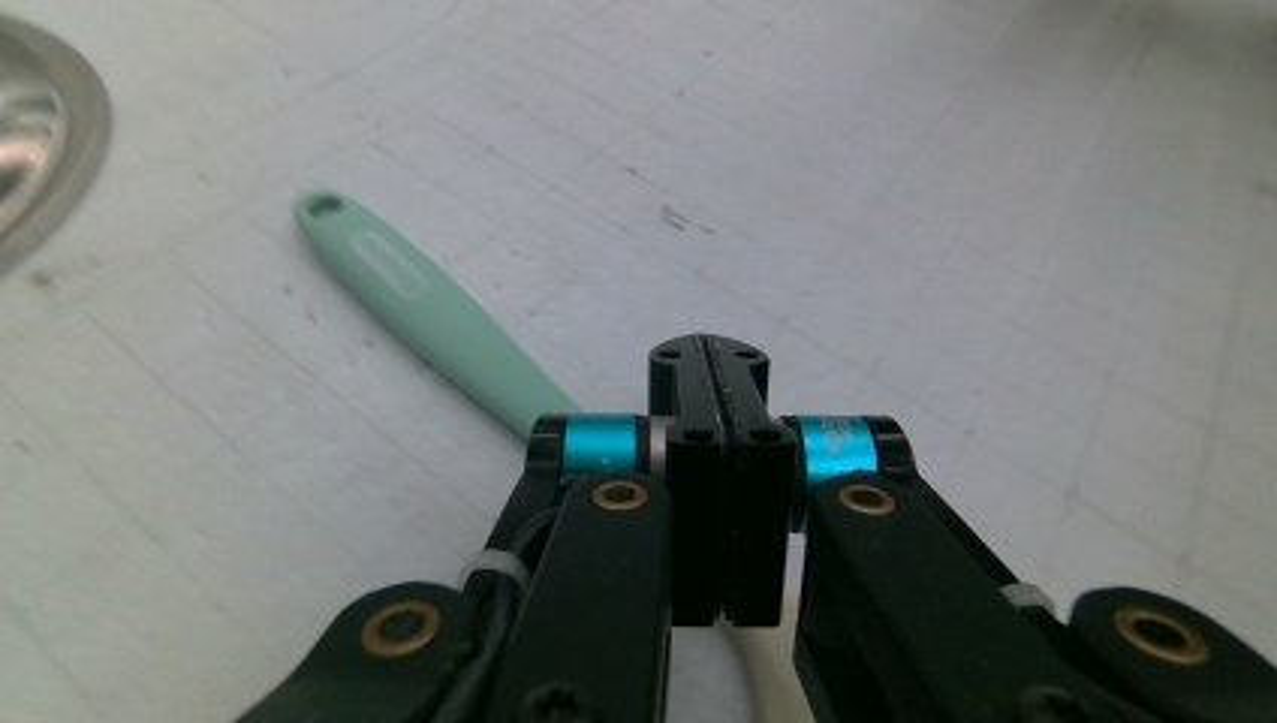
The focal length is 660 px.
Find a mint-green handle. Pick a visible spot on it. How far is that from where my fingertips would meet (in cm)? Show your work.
Where the fingertips would meet: at (694, 404), depth ≈ 11.4 cm
Mint-green handle: at (414, 296), depth ≈ 14.5 cm
Forward = object depth - fingertip depth = 14.5 - 11.4 = 3.1 cm
Right of the fingertips ≈ -6.0 cm
Down from the fingertips ≈ -2.2 cm
Distance = sqrt(forward^2 + right^2 + down^2) = sqrt(3.1^2 + (-6.0)^2 + (-2.2)^2) = 7.1 cm
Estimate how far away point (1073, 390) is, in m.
0.156
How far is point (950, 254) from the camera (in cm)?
17.8
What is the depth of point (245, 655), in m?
0.106
